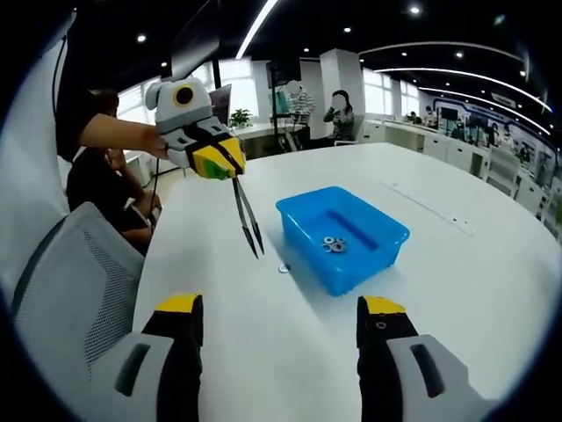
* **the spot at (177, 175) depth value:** 349 centimetres
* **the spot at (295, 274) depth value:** 23 centimetres
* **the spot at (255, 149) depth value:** 289 centimetres
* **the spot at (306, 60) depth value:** 348 centimetres
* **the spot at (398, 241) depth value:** 18 centimetres
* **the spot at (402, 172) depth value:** 51 centimetres
